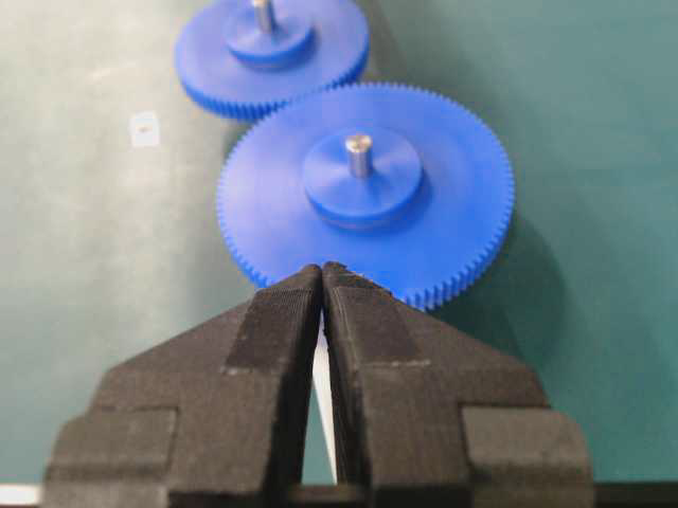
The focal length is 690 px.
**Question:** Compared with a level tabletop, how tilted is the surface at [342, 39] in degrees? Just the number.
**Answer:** 4

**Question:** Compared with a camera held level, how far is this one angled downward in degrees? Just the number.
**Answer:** 54

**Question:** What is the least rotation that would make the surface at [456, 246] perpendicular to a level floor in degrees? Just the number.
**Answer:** 88

